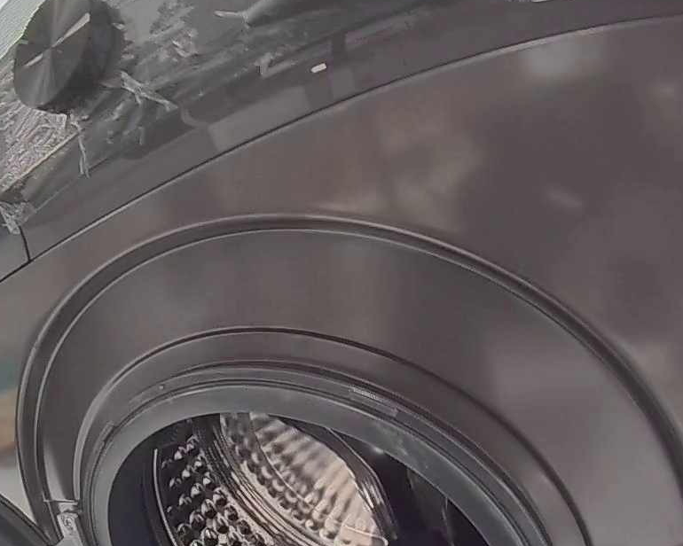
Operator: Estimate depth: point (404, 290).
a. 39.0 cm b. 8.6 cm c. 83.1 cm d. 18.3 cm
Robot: d. 18.3 cm
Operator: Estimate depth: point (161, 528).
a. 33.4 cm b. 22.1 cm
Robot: a. 33.4 cm
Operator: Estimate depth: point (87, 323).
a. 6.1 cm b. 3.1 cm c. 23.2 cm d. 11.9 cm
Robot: c. 23.2 cm
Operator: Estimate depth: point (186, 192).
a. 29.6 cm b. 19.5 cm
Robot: b. 19.5 cm
